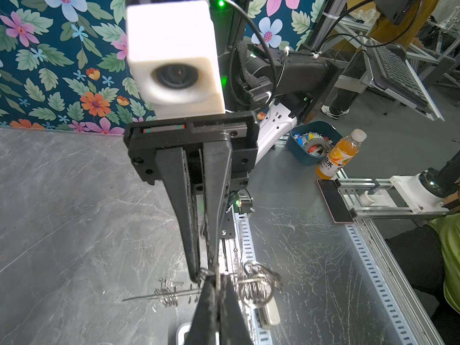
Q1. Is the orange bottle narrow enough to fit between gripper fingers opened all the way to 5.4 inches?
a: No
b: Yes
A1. b: Yes

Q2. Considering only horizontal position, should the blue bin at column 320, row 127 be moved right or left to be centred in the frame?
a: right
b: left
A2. b: left

